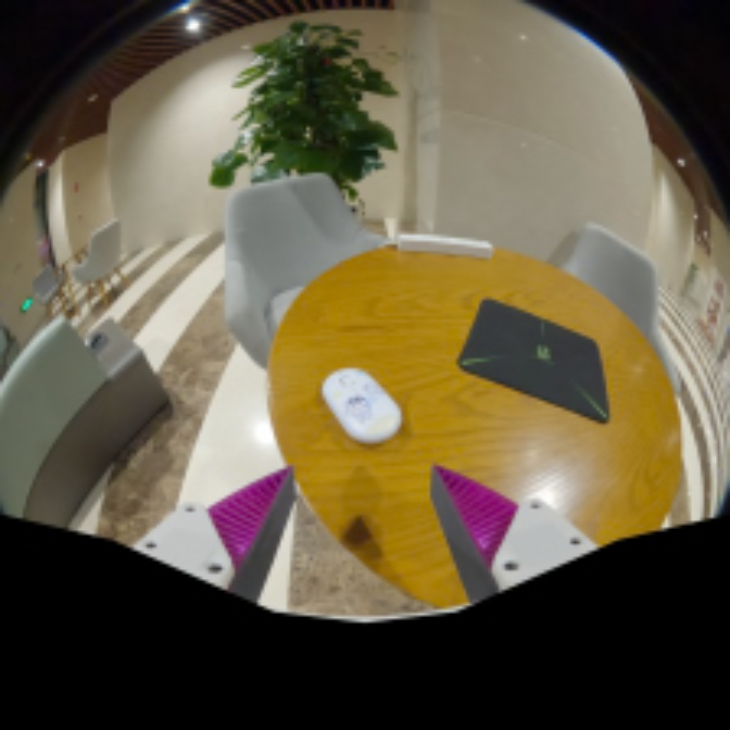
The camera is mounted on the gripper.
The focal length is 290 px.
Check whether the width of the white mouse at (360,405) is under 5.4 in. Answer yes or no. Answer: Yes
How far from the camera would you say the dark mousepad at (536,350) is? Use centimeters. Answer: 37.6
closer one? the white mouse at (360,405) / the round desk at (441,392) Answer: white mouse
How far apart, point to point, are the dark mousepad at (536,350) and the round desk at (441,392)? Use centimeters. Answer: 18.4
